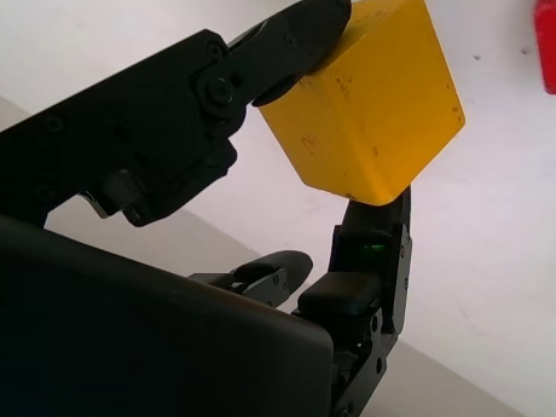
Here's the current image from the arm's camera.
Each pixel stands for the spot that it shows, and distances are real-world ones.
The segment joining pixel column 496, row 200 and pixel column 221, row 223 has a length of forty centimetres.
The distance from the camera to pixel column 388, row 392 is eighty centimetres.
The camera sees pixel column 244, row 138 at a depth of forty-six centimetres.
